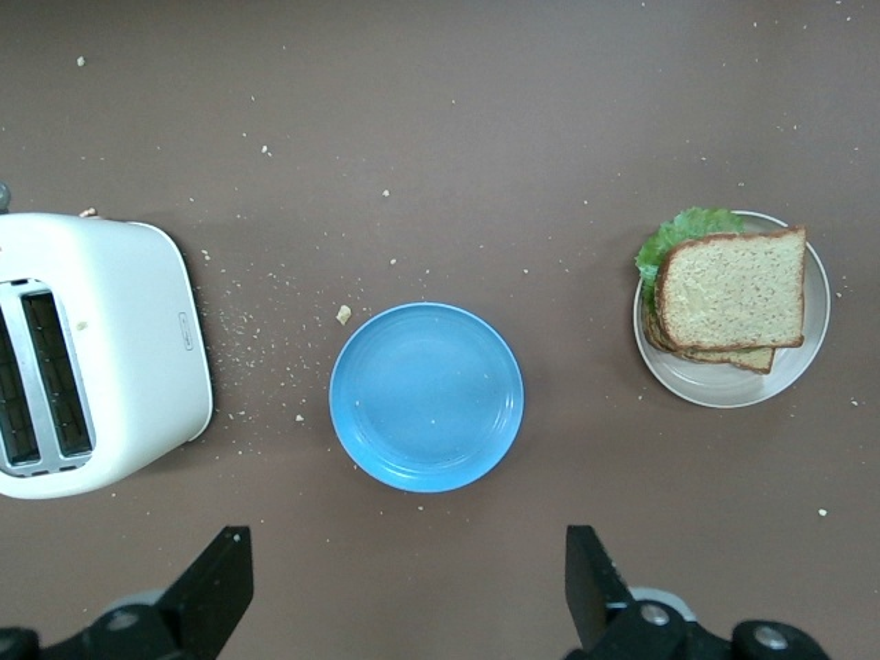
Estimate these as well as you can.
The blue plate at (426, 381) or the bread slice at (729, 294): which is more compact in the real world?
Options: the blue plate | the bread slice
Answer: the bread slice
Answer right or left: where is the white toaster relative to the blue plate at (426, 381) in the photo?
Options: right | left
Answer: left
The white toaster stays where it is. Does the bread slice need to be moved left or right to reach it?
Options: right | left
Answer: left
